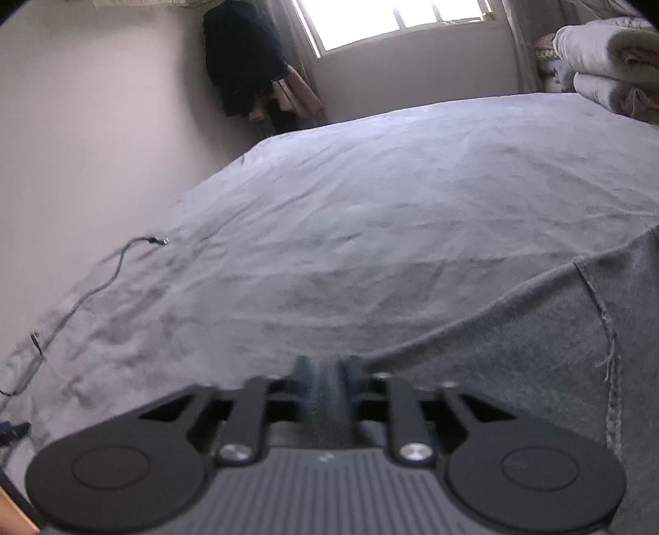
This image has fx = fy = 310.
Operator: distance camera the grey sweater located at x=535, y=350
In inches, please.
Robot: 4.8 inches
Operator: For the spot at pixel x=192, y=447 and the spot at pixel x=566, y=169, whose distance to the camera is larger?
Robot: the spot at pixel x=566, y=169
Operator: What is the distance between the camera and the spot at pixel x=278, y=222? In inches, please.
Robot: 14.7 inches
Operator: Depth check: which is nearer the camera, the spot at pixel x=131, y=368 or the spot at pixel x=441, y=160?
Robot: the spot at pixel x=131, y=368
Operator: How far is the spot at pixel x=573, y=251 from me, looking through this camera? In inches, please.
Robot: 6.3 inches
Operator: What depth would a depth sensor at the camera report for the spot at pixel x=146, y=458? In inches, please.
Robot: 2.0 inches
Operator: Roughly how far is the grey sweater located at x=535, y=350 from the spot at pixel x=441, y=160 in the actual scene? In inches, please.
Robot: 13.3 inches
